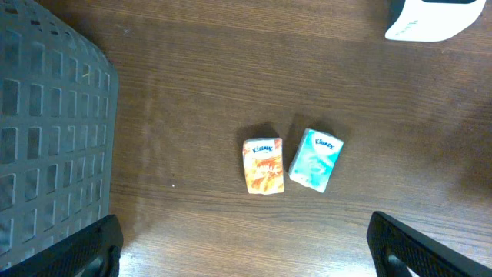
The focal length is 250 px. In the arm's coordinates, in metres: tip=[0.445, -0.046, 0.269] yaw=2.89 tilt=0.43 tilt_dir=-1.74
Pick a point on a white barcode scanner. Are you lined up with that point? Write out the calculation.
White barcode scanner: pixel (426, 20)
Going straight down, the gripper lands at: (252, 159)
Error right in the picture ≈ 0.212 m
Error up in the picture ≈ 0.177 m
Picture right, in the arm's axes = (cos(yaw), sin(yaw)) = (cos(2.89), sin(2.89)) = (-0.969, 0.249)
Picture up, in the arm's axes = (-sin(yaw), cos(yaw)) = (-0.249, -0.969)
Move = error right × picture right + error up × picture up = 0.212 × (-0.969, 0.249) + 0.177 × (-0.249, -0.969) = (-0.250, -0.119) m
New position = tip + move = (0.445, -0.046) + (-0.250, -0.119) = (0.195, -0.165) m
Distance to move = √((-0.250)² + (-0.119)²) = 0.277 m
Lined up (within 0.02 m)? 0.277 ≥ 0.02, so no
